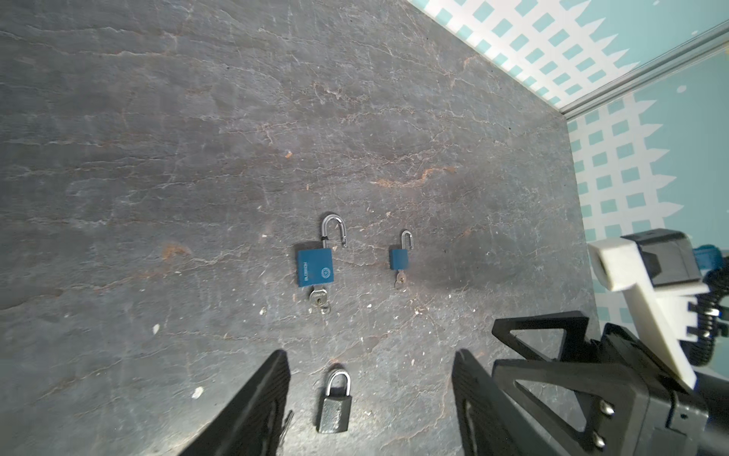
width of the black metal padlock (meters)	0.029
the black metal padlock depth (meters)	0.251
